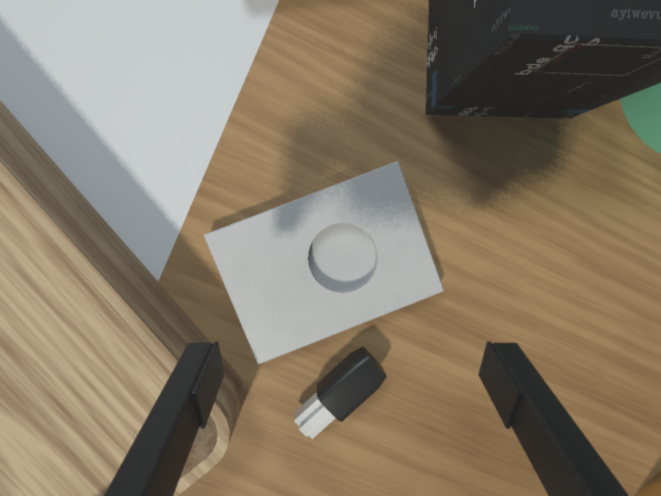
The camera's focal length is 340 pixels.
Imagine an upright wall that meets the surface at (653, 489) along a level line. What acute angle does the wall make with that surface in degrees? Approximately 5°.
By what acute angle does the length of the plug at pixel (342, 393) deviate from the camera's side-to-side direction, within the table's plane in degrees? Approximately 42°.
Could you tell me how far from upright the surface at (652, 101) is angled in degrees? Approximately 6°.
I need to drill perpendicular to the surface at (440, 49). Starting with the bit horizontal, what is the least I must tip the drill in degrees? Approximately 0°.
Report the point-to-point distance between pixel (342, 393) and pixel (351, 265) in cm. Approximately 5.4 cm.
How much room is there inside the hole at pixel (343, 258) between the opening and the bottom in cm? Approximately 0.5 cm.
